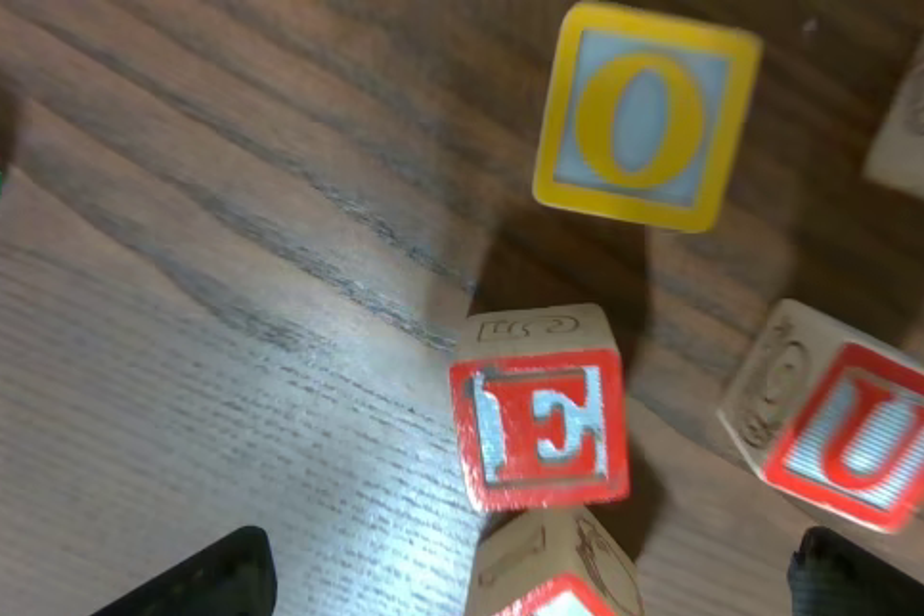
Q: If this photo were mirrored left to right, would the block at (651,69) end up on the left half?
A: Yes.
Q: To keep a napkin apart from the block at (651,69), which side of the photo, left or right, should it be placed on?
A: Left.
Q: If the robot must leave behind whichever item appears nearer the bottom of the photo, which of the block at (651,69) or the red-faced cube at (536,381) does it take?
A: The block.
